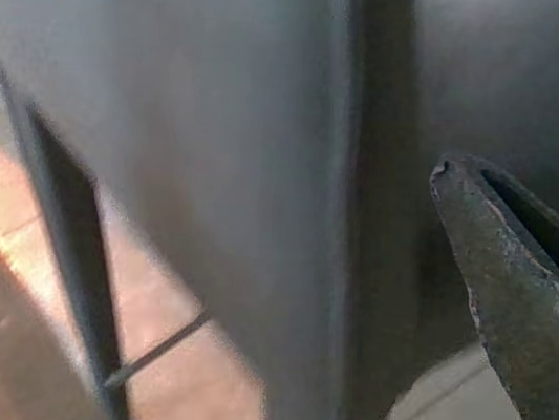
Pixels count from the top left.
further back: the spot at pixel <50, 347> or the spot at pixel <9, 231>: spot at pixel <9, 231>
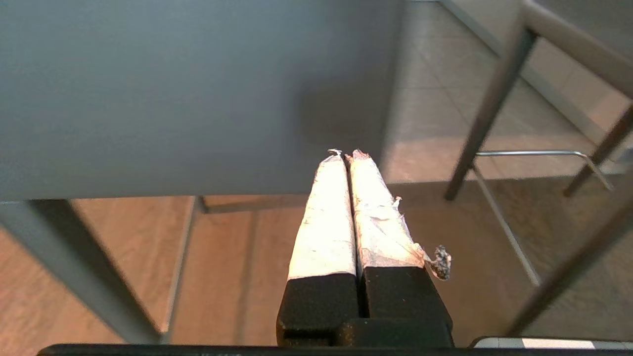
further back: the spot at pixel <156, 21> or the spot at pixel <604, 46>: spot at pixel <604, 46>
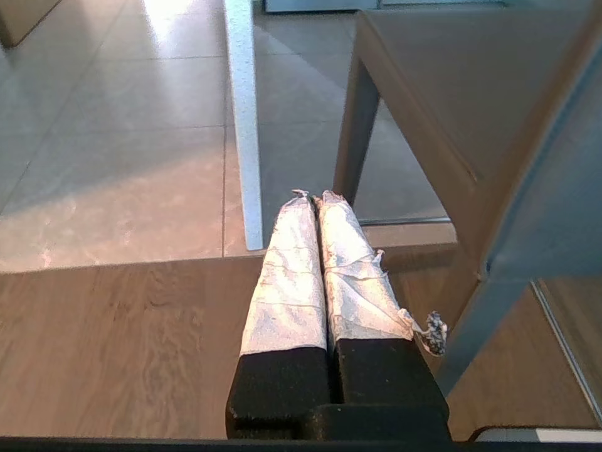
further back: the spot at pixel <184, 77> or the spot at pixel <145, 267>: spot at pixel <184, 77>
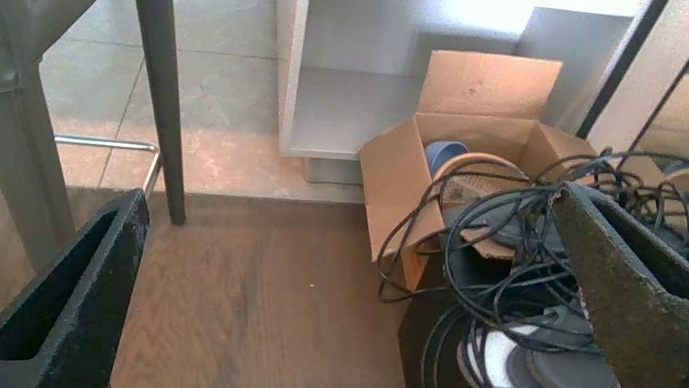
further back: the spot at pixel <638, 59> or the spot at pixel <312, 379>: spot at pixel <638, 59>
